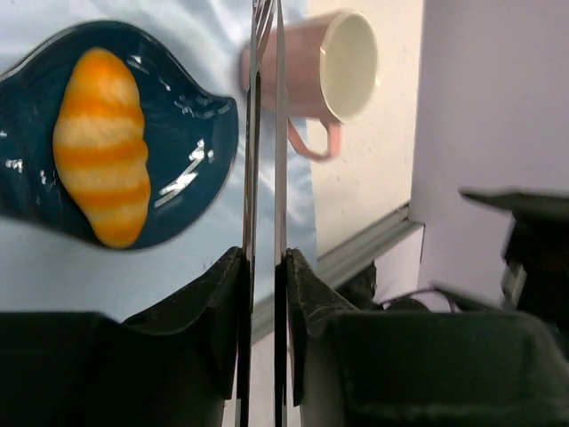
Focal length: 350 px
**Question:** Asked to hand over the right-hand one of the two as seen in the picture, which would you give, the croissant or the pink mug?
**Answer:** The pink mug

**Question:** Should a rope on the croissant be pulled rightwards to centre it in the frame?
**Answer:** Yes

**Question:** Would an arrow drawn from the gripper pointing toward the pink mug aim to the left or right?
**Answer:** Right

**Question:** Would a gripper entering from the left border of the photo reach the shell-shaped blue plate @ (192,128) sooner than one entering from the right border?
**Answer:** Yes

